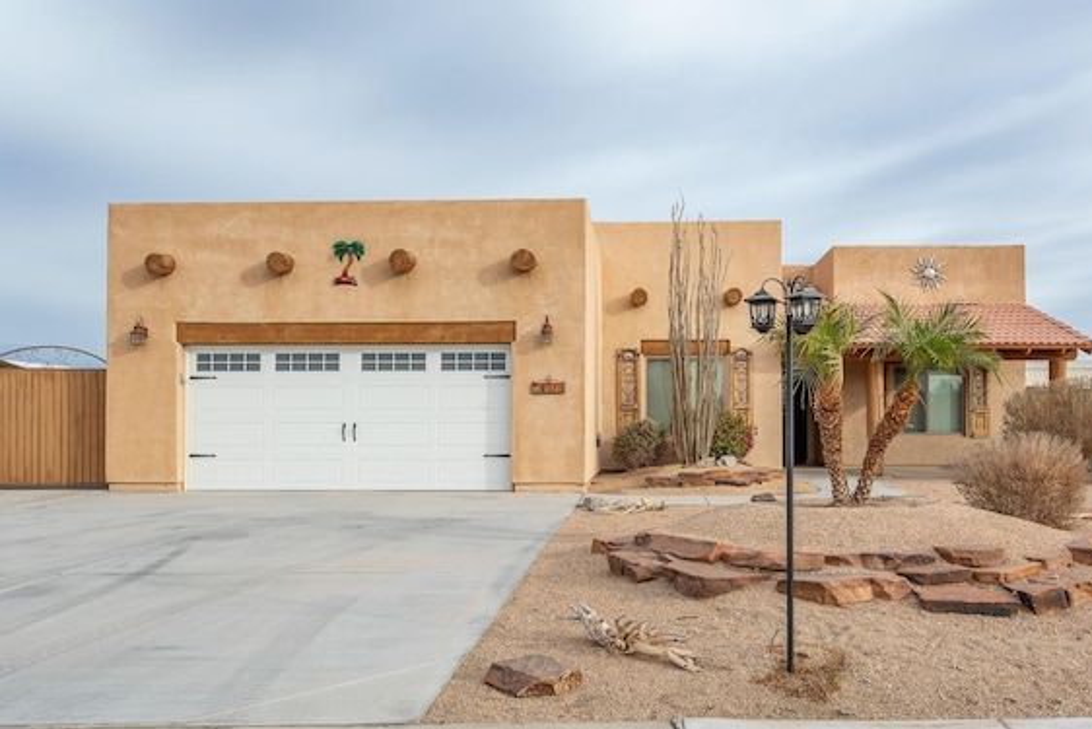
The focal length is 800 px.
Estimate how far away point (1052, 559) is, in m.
6.219
